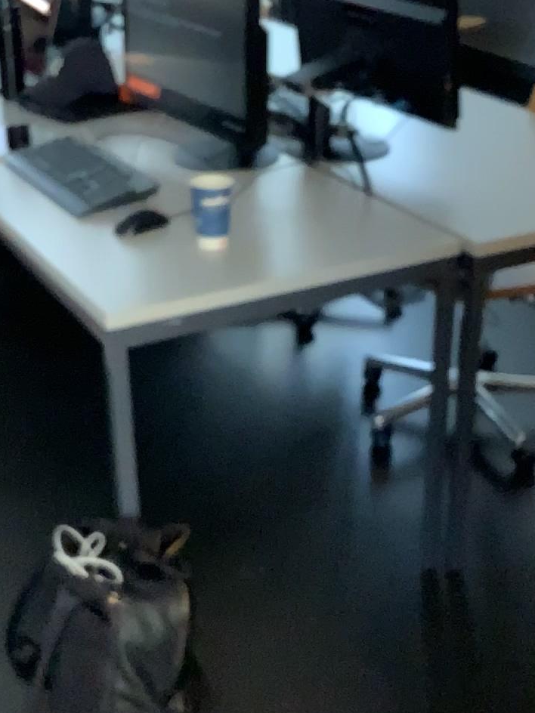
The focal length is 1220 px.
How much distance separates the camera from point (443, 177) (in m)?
2.62

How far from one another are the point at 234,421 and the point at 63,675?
130cm

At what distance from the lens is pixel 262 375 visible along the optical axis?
3.42 metres

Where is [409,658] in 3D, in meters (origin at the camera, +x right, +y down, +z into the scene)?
(0.27, 0.57, 2.31)

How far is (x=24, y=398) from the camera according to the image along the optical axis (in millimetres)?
3310

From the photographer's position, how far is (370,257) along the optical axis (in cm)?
225

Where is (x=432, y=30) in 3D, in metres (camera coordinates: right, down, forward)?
(0.36, -0.70, 2.67)

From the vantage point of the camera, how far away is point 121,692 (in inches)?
76.0

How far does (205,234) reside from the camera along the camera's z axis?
90.8 inches

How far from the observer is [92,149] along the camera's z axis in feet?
9.17

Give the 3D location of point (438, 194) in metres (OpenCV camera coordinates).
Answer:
(0.35, -0.34, 2.56)

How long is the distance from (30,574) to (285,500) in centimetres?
85

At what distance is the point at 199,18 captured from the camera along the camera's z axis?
2.67 m

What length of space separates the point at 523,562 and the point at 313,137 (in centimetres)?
102

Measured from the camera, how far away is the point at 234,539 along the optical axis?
2.68 m
